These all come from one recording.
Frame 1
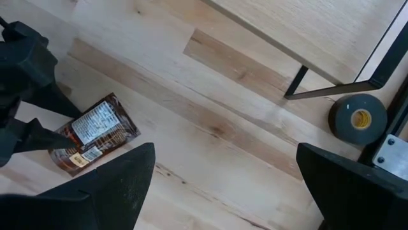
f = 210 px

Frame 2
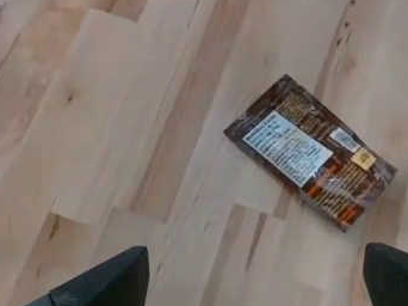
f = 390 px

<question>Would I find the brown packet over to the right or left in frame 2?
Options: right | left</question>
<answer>right</answer>
